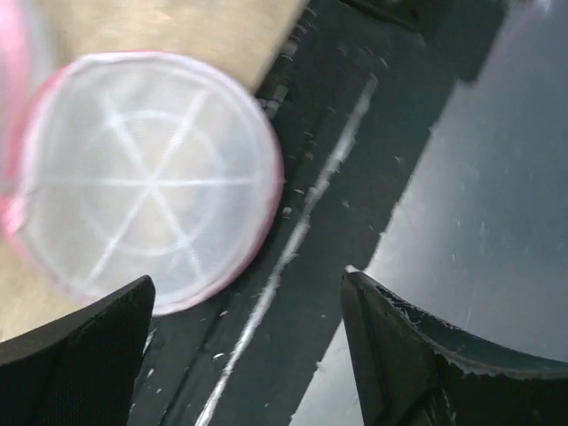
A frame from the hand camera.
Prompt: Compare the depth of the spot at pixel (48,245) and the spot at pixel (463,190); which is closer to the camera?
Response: the spot at pixel (48,245)

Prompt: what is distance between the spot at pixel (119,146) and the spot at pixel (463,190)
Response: approximately 22.1cm

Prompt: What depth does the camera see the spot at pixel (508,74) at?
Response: approximately 26.0cm

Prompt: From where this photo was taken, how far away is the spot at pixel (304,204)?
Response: approximately 24.0cm

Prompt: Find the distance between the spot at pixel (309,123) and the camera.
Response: approximately 24.7cm

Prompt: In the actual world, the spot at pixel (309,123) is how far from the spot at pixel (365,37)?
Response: approximately 7.1cm

